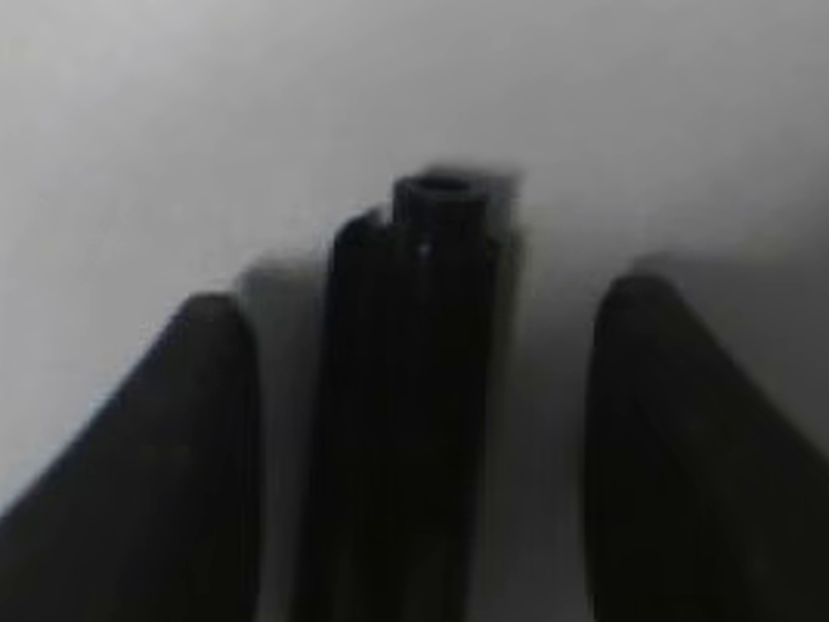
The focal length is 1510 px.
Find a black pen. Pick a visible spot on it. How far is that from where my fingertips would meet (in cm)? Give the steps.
Where the fingertips would meet: at (427, 409), depth ≈ 12.1 cm
Black pen: at (412, 286), depth ≈ 11.7 cm
Ahead = object depth - fingertip depth = 11.7 - 12.1 = -0.4 cm
Right of the fingertips ≈ -0.1 cm
Down from the fingertips ≈ -1.0 cm
Total distance = √(ahead² + right² + down²) = √((-0.4)² + (-0.1)² + (-1.0)²) = 1.1 cm
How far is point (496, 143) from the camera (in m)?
0.120
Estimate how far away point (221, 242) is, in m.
0.125
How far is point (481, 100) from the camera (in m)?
0.120
